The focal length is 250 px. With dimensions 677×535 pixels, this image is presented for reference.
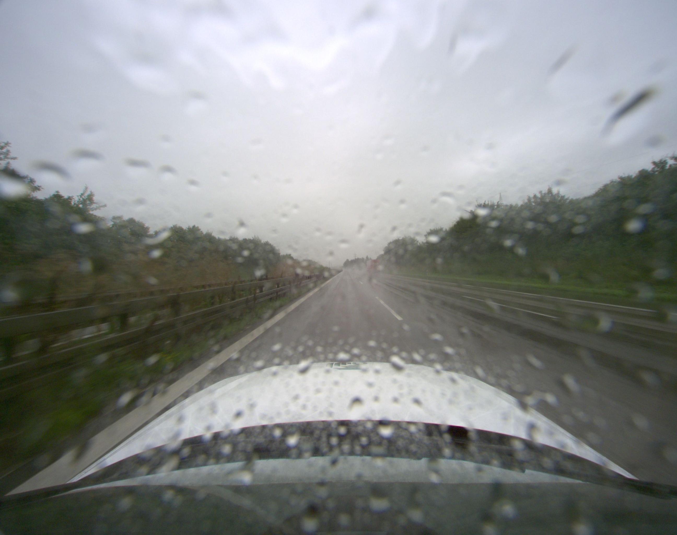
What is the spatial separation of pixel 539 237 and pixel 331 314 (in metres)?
27.5

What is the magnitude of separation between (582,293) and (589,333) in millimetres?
12996

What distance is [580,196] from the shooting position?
78.9ft

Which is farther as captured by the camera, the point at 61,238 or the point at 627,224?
the point at 61,238

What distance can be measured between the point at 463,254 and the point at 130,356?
145ft

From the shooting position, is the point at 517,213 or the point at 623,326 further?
the point at 517,213

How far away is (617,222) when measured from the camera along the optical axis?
18.2 m

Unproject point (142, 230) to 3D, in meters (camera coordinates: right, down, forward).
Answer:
(-31.24, -5.40, 39.38)

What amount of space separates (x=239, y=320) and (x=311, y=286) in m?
13.0

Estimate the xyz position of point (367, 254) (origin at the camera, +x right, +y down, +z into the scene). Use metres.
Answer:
(6.75, -3.08, 70.31)

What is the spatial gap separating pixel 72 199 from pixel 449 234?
178 ft

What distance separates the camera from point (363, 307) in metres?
9.64

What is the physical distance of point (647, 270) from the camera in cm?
1439

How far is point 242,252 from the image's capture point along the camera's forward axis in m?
73.4

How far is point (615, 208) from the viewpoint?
18775 millimetres

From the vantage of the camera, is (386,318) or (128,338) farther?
(386,318)

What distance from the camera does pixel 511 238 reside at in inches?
1212

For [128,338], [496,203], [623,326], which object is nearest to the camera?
[128,338]

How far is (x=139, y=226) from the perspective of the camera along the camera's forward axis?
38.7 meters

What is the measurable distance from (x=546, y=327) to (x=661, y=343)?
173 centimetres

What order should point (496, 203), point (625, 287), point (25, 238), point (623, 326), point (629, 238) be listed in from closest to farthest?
point (623, 326), point (625, 287), point (629, 238), point (25, 238), point (496, 203)

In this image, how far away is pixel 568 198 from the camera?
24908 mm

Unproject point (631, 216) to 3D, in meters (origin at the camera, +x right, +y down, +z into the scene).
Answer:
(19.93, -3.38, 17.52)
